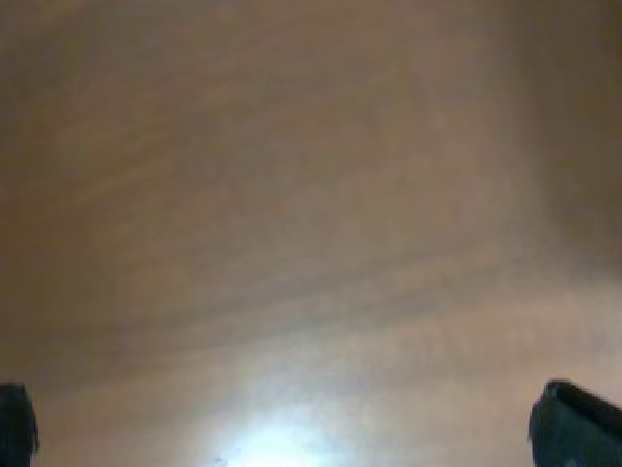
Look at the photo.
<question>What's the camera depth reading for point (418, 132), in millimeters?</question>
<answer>312 millimeters.</answer>
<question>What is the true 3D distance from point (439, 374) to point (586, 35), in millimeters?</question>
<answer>218 millimeters.</answer>
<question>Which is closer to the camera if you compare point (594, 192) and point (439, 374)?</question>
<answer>Point (594, 192).</answer>
